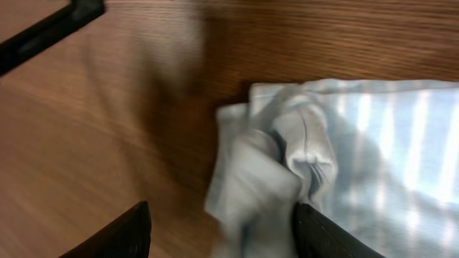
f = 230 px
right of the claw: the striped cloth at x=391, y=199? Yes
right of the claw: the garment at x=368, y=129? Yes
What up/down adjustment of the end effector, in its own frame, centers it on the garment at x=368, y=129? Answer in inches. 0.9 in up
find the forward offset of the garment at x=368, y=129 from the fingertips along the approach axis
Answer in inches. 1.3 in
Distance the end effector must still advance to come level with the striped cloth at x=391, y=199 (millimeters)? 16 mm
